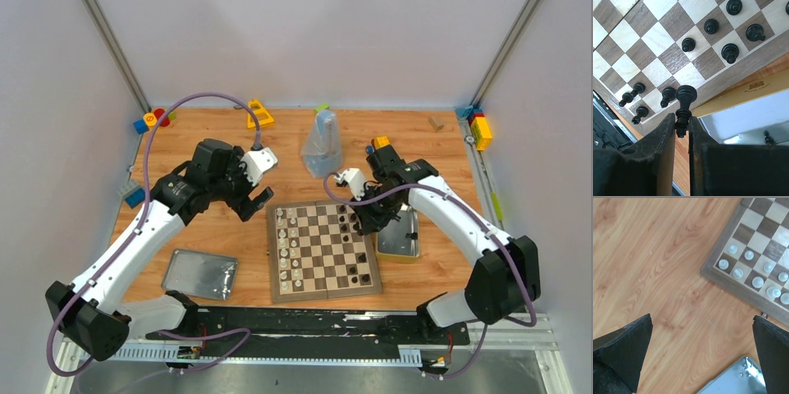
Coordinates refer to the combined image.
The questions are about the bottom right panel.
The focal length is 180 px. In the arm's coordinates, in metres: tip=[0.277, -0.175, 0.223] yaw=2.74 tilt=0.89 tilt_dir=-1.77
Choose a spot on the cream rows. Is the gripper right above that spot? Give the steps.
Cream rows: pixel (772, 285)
Spot straight below the gripper: (727, 304)
Gap right in the image ≈ 0.082 m
Gap up in the image ≈ 0.037 m
Image right, in the arm's axes = (cos(yaw), sin(yaw)) = (cos(2.74), sin(2.74)) = (-0.920, 0.391)
Image up, in the arm's axes = (-sin(yaw), cos(yaw)) = (-0.391, -0.920)
Move = gap right × image right + gap up × image up = 0.082 × (-0.920, 0.391) + 0.037 × (-0.391, -0.920) = (-0.090, -0.002) m
Goal = tip + move = (0.277, -0.175) + (-0.090, -0.002) = (0.187, -0.177) m
Distance to move = √((-0.090)² + (-0.002)²) = 0.090 m
Lined up (within 0.02 m)? 0.090 ≥ 0.02, so no
